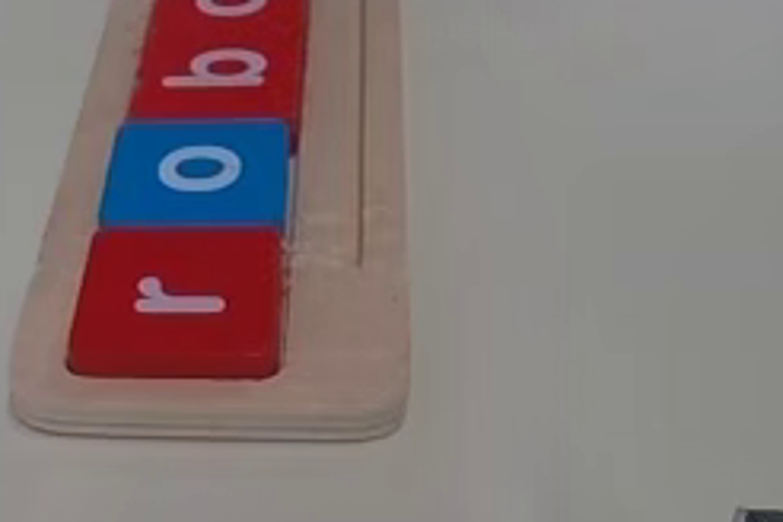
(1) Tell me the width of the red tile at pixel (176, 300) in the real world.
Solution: My estimate is 3 centimetres.
